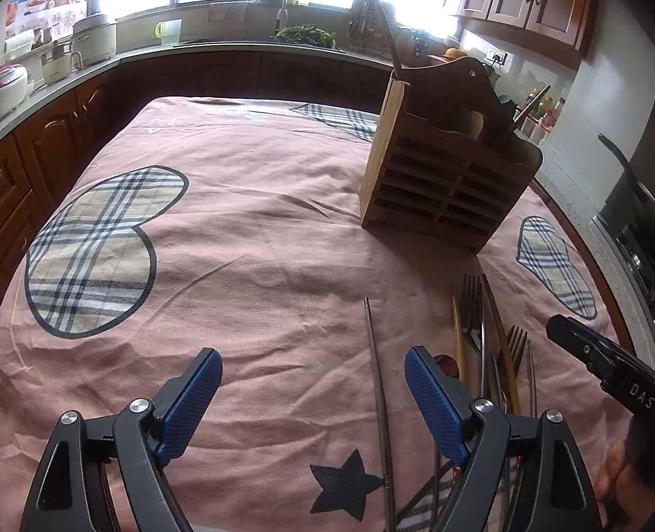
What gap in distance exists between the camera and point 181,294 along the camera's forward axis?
16.7cm

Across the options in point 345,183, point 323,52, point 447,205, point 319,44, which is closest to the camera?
point 447,205

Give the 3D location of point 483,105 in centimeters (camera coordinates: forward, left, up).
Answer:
(20.4, -15.5, 15.7)

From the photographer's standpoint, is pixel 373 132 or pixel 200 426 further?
pixel 373 132

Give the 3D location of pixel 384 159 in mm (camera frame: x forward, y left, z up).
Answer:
(206, -46, 84)

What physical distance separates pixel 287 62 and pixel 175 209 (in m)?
1.111

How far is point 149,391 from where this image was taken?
12.1cm

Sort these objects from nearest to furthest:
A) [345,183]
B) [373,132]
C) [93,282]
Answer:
1. [93,282]
2. [345,183]
3. [373,132]

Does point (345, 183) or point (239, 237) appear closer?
point (239, 237)

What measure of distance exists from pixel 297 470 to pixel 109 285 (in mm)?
176

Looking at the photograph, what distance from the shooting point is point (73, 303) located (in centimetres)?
13.5

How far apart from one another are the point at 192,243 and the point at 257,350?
10.0 centimetres

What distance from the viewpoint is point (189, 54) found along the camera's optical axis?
0.824 metres

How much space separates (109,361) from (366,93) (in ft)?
4.384

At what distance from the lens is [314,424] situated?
136 mm

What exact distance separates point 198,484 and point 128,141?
404 mm

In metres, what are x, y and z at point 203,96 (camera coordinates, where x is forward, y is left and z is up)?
(1.007, 0.558, 0.794)

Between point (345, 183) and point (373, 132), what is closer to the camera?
point (345, 183)

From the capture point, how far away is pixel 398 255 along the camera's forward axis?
24.1 cm

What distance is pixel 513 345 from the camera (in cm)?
19.7

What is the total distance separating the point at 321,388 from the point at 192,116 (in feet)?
1.420

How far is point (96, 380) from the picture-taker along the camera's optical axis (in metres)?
0.113

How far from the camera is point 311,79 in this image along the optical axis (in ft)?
3.384
